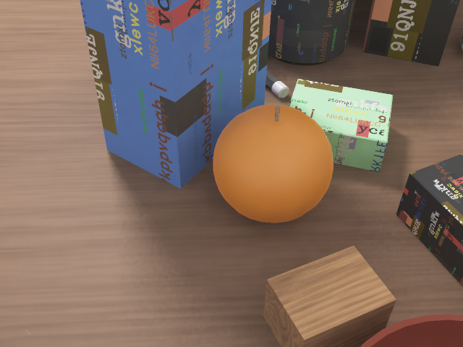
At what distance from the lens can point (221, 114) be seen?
361 mm

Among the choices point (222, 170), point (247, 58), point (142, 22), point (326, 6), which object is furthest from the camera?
point (326, 6)

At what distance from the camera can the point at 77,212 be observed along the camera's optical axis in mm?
342

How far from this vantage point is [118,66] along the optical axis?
1.050 ft

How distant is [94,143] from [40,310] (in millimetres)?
132

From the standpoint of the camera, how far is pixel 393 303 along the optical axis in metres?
0.265

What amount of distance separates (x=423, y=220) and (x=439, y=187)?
0.072 ft

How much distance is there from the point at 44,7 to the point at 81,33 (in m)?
0.062

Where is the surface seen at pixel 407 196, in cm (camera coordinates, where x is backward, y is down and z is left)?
(-32.8, 1.3, -10.2)

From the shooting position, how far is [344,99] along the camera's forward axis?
15.12 inches

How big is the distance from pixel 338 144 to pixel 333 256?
105 mm

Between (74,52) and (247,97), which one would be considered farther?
(74,52)

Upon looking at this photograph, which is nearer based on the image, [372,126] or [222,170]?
[222,170]

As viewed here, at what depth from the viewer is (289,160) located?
29.5 cm

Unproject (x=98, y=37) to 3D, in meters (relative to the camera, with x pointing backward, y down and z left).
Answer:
(-0.315, -0.076, 0.074)

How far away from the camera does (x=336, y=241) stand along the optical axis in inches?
12.95

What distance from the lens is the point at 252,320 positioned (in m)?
0.290

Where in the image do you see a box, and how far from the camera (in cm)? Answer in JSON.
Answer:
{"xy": [348, 121], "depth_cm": 36.7}
